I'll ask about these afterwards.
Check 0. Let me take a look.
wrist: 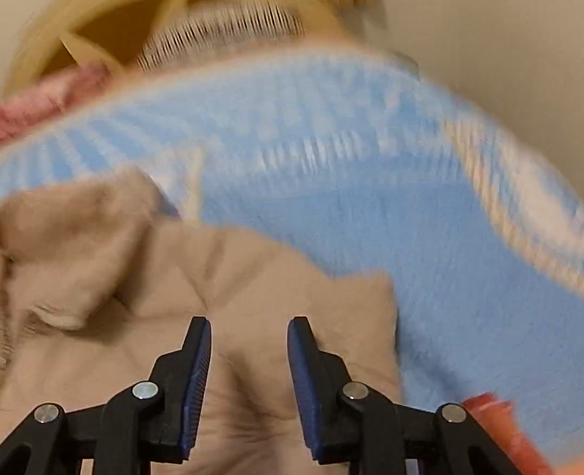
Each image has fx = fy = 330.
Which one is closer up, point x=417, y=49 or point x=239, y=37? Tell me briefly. Point x=239, y=37.
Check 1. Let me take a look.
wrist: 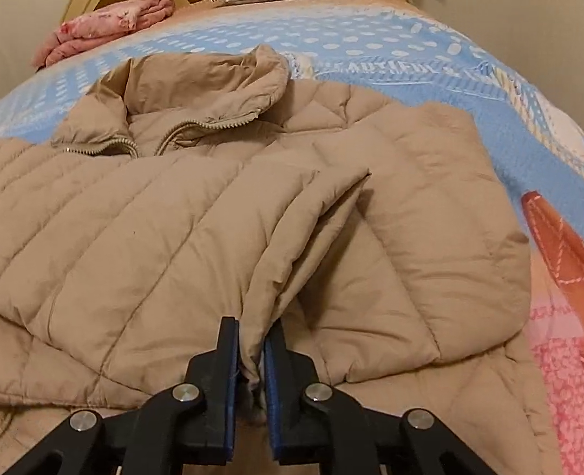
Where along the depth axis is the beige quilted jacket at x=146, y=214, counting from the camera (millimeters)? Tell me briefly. 151 mm from the camera.
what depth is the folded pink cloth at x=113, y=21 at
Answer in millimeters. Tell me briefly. Roughly 910 mm from the viewpoint.
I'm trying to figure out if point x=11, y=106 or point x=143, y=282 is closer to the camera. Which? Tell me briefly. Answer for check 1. Point x=143, y=282, by the look of it.
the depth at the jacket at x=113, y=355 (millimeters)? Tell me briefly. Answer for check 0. Roughly 165 mm from the viewpoint.
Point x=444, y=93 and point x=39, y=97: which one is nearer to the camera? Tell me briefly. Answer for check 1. Should be point x=444, y=93.
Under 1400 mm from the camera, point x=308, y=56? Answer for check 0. yep
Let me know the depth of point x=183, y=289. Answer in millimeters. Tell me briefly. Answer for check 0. Close to 193 mm.
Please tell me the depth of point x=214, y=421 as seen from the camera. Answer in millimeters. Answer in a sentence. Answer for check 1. Its depth is about 67 mm.
